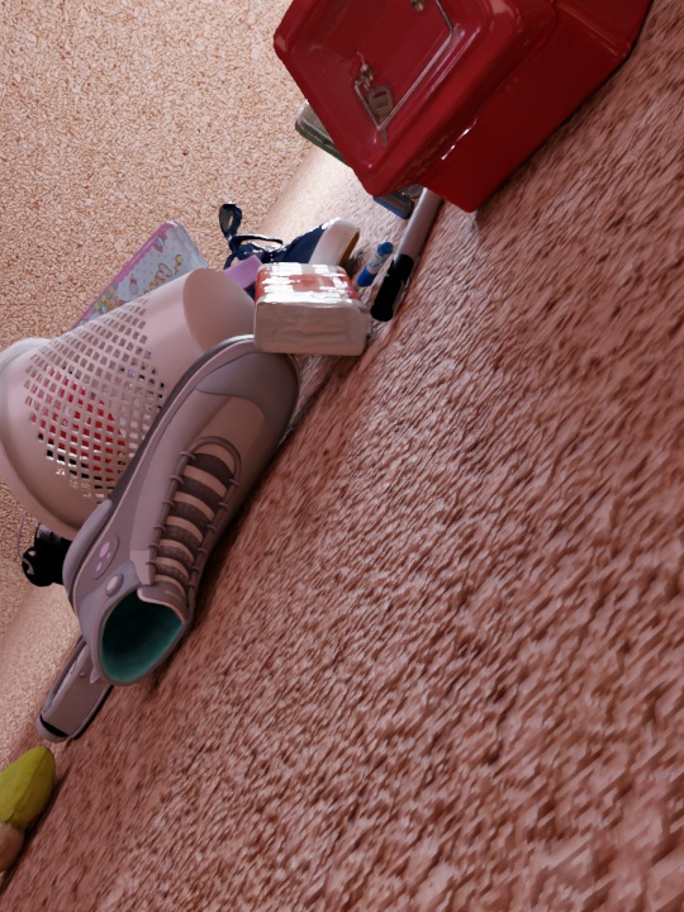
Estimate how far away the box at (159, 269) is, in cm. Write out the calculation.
Edges: (79, 318), (254, 278)
Actual size parallel to the image plane ≈ 16.9 cm
Apparent size = √((254 - 79)² + (318 - 278)²) = 180 px
Focal length ≈ 1160 px
Distance = focal length · actual size / apparent size = 1160 · 16.9 / 180 = 108.9 cm
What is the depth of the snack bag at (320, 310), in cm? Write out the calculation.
Edges: (254, 318), (372, 318)
Actual size parallel to the image plane ≈ 8.7 cm
Apparent size = 372 - 254 = 118 px
Distance = focal length · actual size / apparent size = 1160 · 8.7 / 118 = 85.5 cm
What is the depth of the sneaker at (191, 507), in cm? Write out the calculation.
Edges: (253, 340), (93, 659)
Actual size parallel to the image plane ≈ 24.8 cm
Apparent size = √((253 - 93)² + (659 - 340)²) = 357 px
Distance = focal length · actual size / apparent size = 1160 · 24.8 / 357 = 80.6 cm
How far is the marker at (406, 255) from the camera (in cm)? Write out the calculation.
Edges: (434, 192), (375, 319)
Actual size parallel to the image plane ≈ 9.4 cm
Apparent size = √((434 - 375)² + (319 - 192)²) = 140 px
Distance = focal length · actual size / apparent size = 1160 · 9.4 / 140 = 77.9 cm
